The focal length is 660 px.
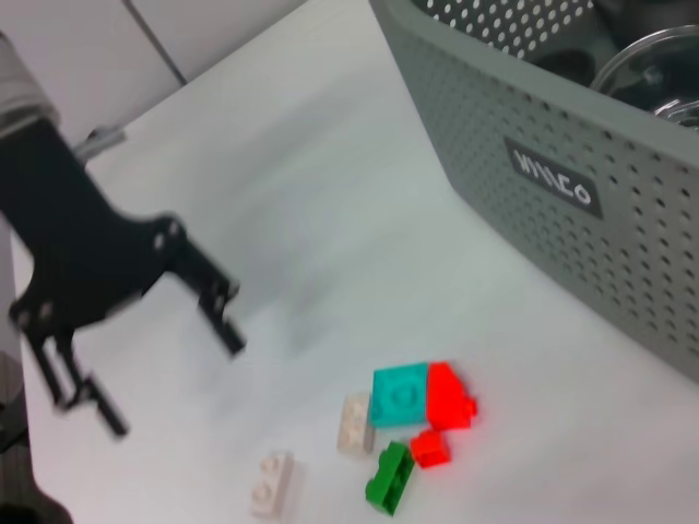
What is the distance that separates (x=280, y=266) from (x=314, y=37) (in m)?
0.30

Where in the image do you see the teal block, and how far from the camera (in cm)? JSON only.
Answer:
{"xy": [399, 394], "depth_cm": 34.5}

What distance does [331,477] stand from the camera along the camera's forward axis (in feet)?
1.12

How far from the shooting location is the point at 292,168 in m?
0.53

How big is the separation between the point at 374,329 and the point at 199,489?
13.3 centimetres

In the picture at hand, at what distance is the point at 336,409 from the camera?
14.46 inches

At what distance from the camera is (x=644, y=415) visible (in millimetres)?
296

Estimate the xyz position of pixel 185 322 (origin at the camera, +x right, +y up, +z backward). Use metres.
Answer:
(-0.121, -0.041, -0.469)

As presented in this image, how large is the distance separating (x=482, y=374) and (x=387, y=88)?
29.0cm

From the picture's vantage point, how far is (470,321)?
367mm

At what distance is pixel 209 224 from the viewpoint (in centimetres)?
53.3

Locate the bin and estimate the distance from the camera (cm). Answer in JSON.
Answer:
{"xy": [569, 185], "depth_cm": 26.2}

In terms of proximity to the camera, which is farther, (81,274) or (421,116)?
(421,116)

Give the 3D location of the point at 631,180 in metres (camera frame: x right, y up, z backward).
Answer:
(0.093, 0.028, -0.224)

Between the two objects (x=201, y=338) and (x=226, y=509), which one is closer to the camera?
(x=226, y=509)

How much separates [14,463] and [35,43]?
1.19 m

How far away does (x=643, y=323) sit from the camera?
28.8 cm

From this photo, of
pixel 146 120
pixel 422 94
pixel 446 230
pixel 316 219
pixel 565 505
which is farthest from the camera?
pixel 146 120

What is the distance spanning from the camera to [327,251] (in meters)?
0.45
